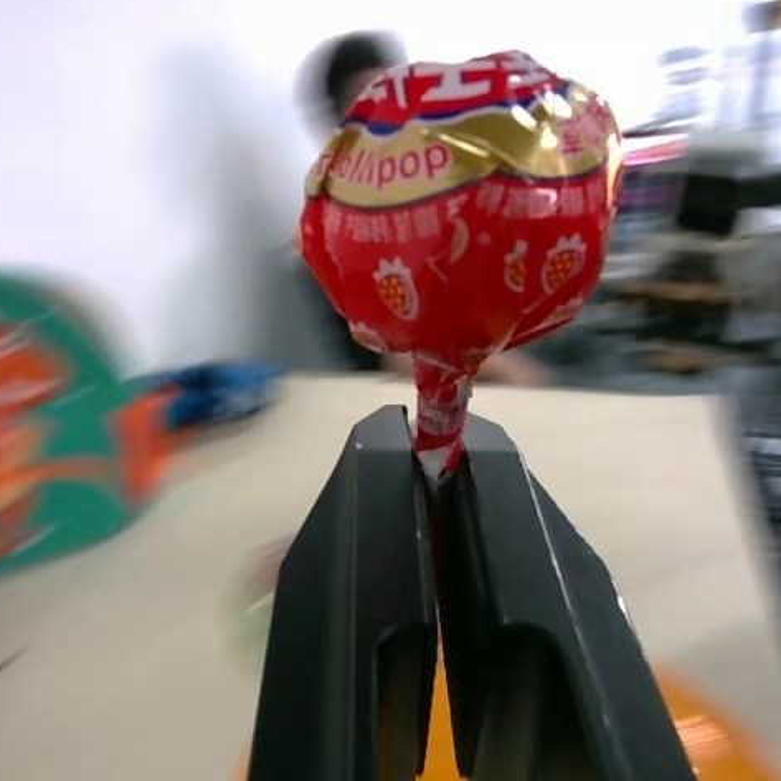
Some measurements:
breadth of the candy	1.4 inches
